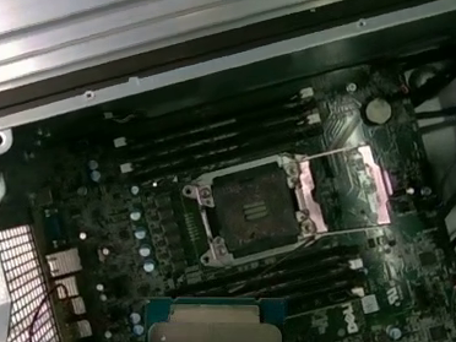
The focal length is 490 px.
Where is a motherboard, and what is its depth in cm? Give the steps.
Position in the image: (283, 190)
Opposite edges: (55, 283), (444, 232)
Size in pixels = √((444 - 55)² + (283 - 232)²) = 392 px
Real size ≈ 30.3 cm
Distance = focal length × real size / size in pixels = 490 × 30.3 / 392 = 37.9 cm
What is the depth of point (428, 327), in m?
0.381
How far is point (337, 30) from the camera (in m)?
0.237
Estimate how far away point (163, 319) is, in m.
0.156
